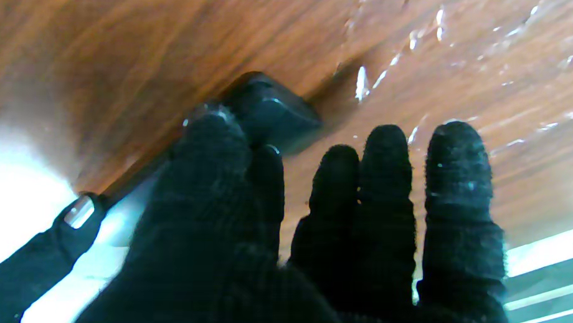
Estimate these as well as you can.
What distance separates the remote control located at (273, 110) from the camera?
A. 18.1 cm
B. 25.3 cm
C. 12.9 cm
C. 12.9 cm
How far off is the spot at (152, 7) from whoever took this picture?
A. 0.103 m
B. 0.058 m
A. 0.103 m
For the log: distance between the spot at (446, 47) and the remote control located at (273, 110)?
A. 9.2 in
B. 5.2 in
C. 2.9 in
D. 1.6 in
C. 2.9 in
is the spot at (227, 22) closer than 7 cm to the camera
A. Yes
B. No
B. No
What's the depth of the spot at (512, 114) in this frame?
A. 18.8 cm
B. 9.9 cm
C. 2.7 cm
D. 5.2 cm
A. 18.8 cm
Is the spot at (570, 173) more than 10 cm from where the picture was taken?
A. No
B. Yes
B. Yes
